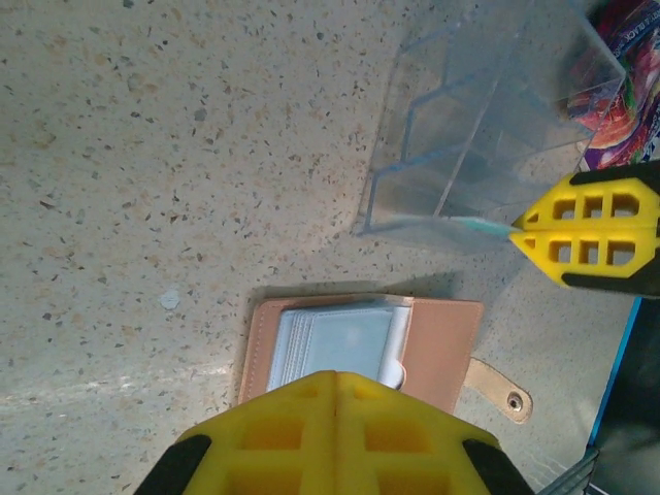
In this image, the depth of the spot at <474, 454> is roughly 0.059 m.
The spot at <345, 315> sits 0.198 m from the camera.
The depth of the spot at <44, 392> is 0.138 m.
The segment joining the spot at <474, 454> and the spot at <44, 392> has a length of 0.145 m.
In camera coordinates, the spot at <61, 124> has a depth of 0.122 m.
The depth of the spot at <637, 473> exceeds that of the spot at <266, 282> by 0.428 m.
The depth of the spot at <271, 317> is 0.181 m.
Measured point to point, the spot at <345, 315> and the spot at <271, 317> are 0.038 m apart.
